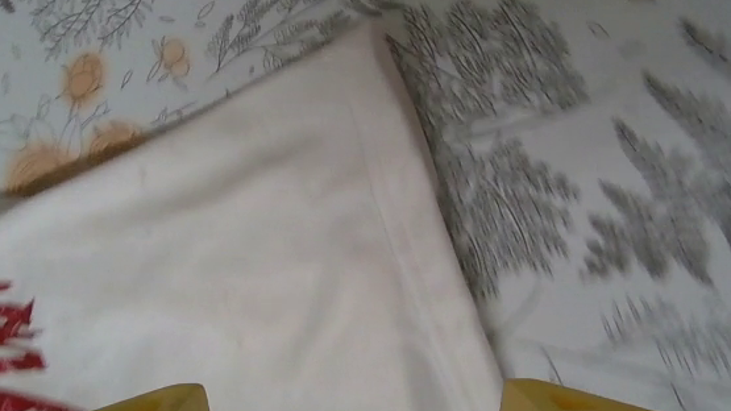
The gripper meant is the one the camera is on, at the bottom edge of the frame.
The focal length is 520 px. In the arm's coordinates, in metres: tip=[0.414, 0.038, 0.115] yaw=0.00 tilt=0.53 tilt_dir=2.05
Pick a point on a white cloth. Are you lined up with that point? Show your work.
White cloth: pixel (261, 256)
Spot straight below the gripper: (422, 311)
Error right in the picture ≈ -0.063 m
Error up in the picture ≈ 0.021 m
Picture right, in the arm's axes = (cos(yaw), sin(yaw)) = (cos(0.00), sin(0.00)) = (1.000, 0.000)
Picture up, in the arm's axes = (-sin(yaw), cos(yaw)) = (0.000, 1.000)
Move = error right * picture right + error up * picture up = -0.063 * (1.000, 0.000) + 0.021 * (0.000, 1.000) = (-0.063, 0.021) m
Target = tip + move = (0.414, 0.038) + (-0.063, 0.021) = (0.351, 0.059) m
Distance to move = sqrt((-0.063)^2 + 0.021^2) = 0.066 m
Lined up (within 0.02 m)? 0.066 >= 0.02, so no
